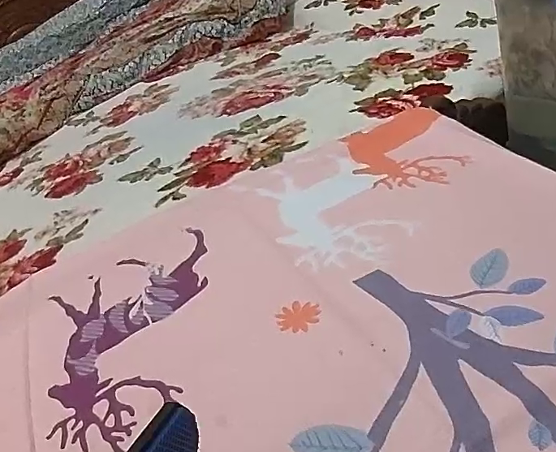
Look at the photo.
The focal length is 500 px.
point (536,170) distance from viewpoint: 17.0 inches
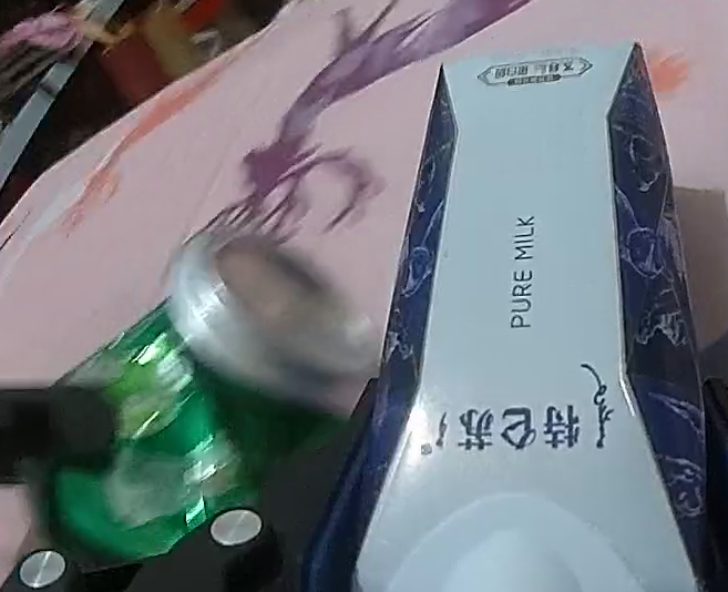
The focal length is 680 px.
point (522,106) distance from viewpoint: 5.1 inches
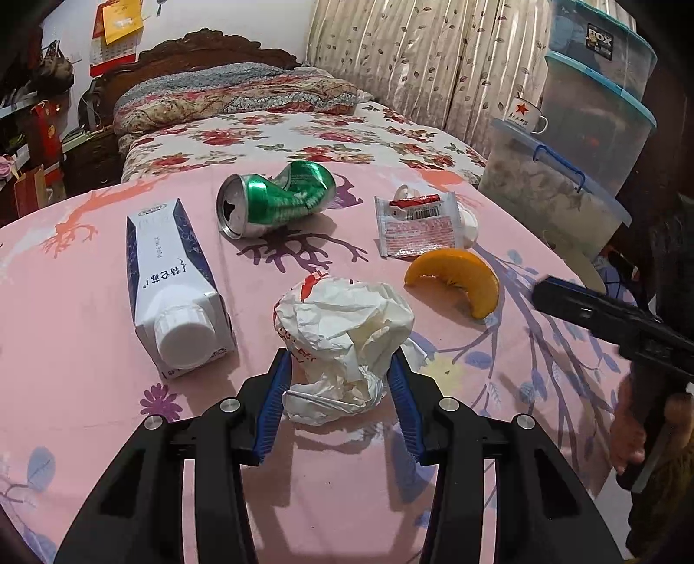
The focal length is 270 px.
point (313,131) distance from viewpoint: 34.7 inches
